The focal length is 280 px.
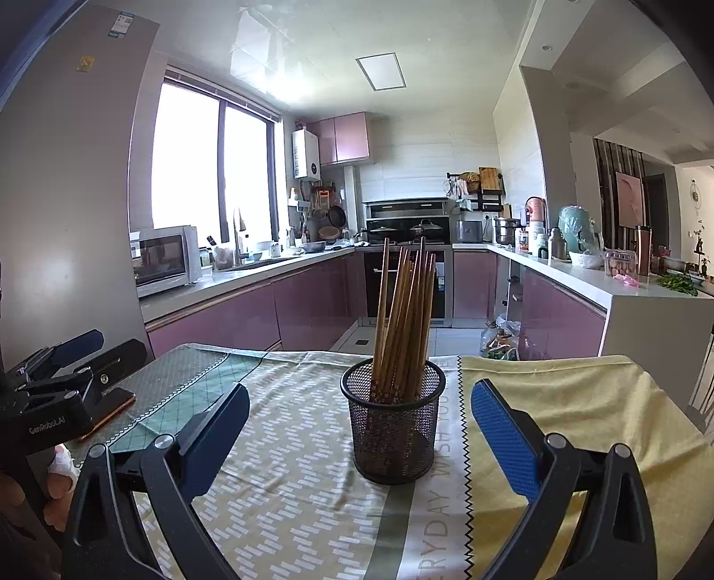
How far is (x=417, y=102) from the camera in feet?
7.06

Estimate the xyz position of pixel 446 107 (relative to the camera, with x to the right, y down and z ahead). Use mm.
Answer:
(926, -2121, 2208)

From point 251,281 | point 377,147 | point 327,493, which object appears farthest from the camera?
point 377,147

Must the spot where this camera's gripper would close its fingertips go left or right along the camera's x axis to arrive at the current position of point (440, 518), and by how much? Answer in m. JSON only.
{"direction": "right", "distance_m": 0.066}

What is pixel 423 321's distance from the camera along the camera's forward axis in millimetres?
261

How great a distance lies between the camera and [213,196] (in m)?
1.67

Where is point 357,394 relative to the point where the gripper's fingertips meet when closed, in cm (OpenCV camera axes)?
(-0.2, 4.3, 11.6)

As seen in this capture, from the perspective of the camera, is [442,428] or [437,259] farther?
[437,259]

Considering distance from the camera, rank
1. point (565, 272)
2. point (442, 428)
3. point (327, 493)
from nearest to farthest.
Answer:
1. point (327, 493)
2. point (442, 428)
3. point (565, 272)

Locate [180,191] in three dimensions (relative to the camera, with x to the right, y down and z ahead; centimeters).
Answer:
(-113.8, -75.2, 136.2)

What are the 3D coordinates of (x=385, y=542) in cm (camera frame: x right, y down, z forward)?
(2.1, 18.1, 15.4)

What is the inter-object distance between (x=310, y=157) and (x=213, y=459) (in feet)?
9.60

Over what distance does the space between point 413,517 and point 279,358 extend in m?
0.37

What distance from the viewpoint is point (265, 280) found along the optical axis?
1.26m

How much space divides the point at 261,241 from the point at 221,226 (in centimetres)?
38.8

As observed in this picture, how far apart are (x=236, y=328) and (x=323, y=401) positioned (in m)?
0.83

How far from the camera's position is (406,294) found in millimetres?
271

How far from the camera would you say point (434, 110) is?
2.29 metres

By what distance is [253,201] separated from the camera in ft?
7.14

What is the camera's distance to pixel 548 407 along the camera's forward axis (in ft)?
0.90

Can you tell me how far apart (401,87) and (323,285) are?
193.1 centimetres

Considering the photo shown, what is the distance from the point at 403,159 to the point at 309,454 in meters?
3.04

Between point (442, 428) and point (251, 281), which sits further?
point (251, 281)

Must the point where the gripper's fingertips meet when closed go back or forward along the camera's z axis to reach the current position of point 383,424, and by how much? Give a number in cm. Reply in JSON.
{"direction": "forward", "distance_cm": 7.0}

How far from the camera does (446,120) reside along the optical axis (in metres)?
2.38

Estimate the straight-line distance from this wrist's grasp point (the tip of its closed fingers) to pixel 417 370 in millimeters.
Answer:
130
